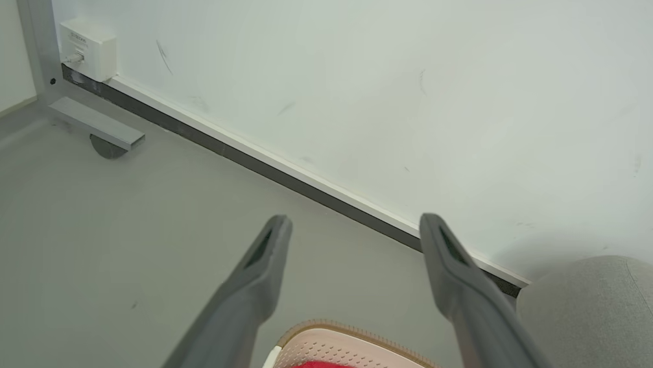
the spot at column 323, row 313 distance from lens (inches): 22
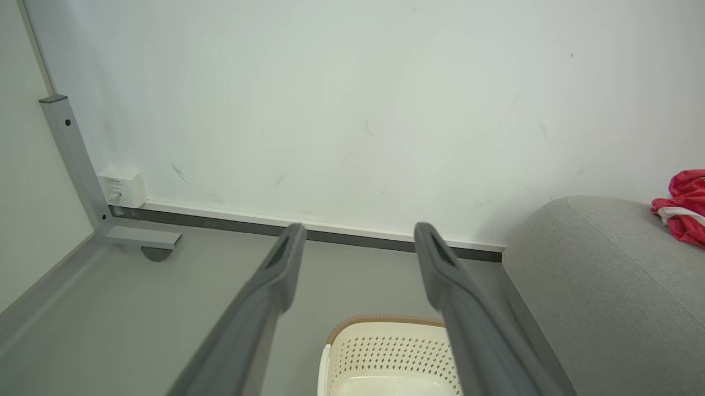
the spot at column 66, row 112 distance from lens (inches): 18
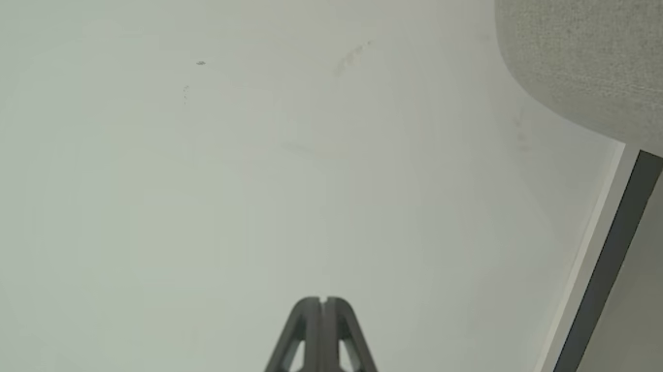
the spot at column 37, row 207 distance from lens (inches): 22
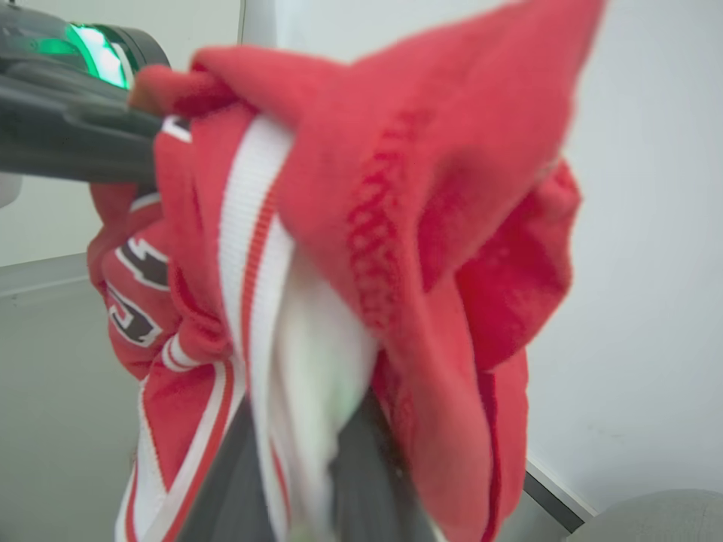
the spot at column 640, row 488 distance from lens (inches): 22
